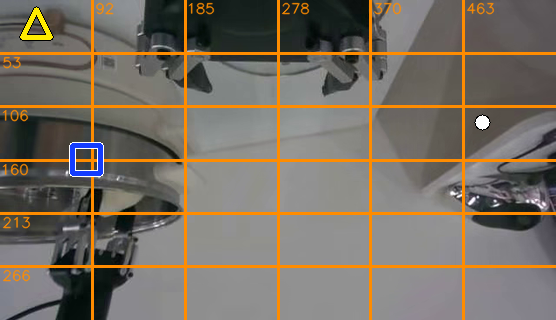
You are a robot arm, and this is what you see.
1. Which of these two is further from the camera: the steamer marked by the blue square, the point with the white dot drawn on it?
The point with the white dot drawn on it is further.
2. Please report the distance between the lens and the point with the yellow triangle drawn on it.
Estimated at 32.6 centimetres.
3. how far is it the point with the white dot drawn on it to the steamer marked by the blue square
84.3 centimetres or so.
